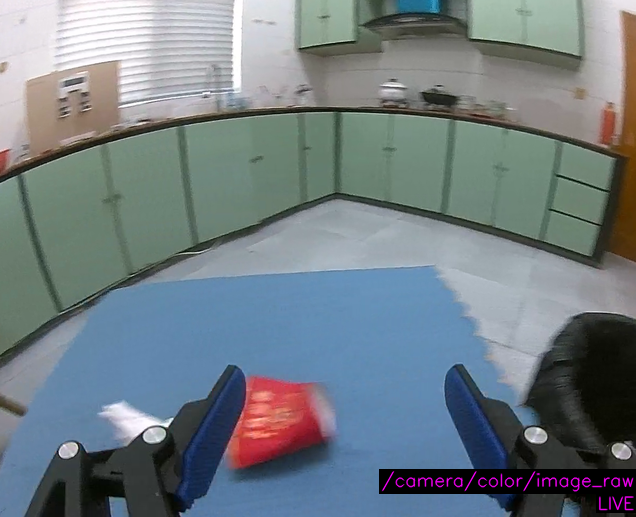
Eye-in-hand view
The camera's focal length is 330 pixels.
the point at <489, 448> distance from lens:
0.06m
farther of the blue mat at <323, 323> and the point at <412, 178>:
The point at <412, 178>
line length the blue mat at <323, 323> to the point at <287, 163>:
1.94m
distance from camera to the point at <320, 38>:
2.36m
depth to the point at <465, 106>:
1.91m
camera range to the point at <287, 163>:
2.17m
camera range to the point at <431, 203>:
2.23m
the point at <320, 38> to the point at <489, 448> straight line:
3.02m
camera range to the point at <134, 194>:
1.41m
